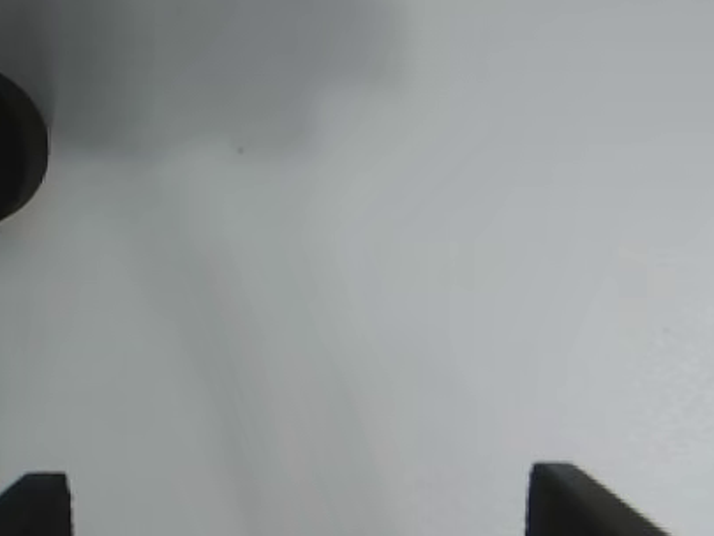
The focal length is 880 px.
How far off is the spot at pixel (122, 39) from whoever took this picture?
A: 7.4 inches
B: 11.3 inches
B
Range to the spot at pixel (126, 249)?
A: 42.2 inches
B: 11.9 inches
C: 22.4 inches
B
What is the depth value of the spot at pixel (614, 402)?
A: 11.7 inches
B: 17.9 inches
A
Please report the distance between the lens and the spot at pixel (483, 13).
A: 2.4 inches
B: 3.9 inches
C: 6.4 inches
D: 10.5 inches
D
distance camera the spot at pixel (215, 76)
A: 11.3 inches
B: 21.7 inches
A
What distance is the spot at pixel (371, 392) from the camera at?
A: 12.0 inches
B: 24.3 inches
C: 5.9 inches
D: 49.2 inches
A
how far away is the spot at pixel (371, 30) from the camera in this shot
A: 10.7 inches
B: 19.0 inches
A
